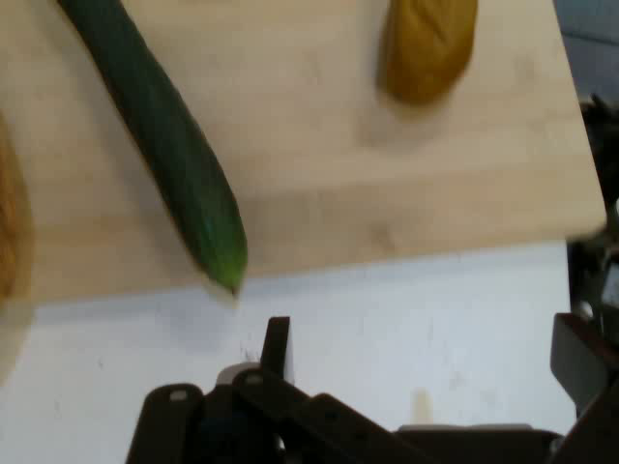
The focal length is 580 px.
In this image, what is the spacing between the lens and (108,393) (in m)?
0.36

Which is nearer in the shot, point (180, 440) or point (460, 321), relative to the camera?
point (180, 440)

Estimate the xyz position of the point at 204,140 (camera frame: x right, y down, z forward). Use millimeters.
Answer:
(-65, -56, 360)

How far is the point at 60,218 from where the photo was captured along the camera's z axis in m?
0.38

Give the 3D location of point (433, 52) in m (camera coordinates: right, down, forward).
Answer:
(0.070, -0.102, 0.336)

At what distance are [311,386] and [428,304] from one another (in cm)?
8.7

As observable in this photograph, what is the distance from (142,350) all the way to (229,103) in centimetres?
17.0

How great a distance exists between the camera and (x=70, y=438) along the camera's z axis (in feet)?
1.15

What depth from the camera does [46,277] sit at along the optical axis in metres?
0.38

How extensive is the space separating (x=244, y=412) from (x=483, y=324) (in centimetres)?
26.0

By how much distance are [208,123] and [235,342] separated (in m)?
0.15

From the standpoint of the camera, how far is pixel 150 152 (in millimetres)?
356

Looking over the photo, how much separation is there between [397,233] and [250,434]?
0.845 feet

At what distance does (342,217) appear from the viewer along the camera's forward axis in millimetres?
372

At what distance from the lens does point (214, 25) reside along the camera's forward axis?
1.352 feet

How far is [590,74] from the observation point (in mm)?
1041

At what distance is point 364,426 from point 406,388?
0.25 meters

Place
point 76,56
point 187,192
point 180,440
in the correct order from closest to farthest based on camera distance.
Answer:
point 180,440
point 187,192
point 76,56

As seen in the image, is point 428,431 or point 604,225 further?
point 604,225

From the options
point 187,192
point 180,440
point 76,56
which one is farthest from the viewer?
point 76,56

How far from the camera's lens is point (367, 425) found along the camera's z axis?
105mm

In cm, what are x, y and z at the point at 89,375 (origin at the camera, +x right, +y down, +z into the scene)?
(-13.5, 8.9, 36.1)

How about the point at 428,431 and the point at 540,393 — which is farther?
the point at 540,393
